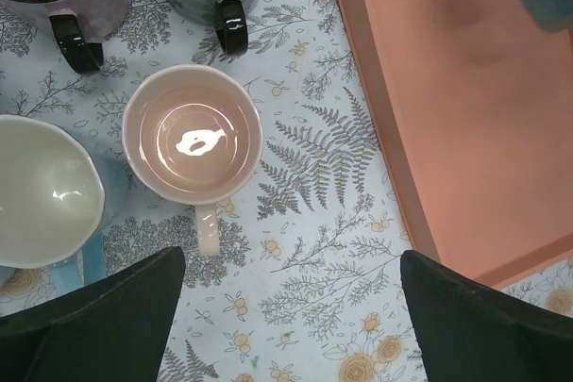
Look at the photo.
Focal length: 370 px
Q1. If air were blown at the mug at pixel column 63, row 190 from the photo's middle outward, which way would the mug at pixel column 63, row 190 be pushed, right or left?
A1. Left.

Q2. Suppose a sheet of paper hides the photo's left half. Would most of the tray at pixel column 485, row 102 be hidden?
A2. No.

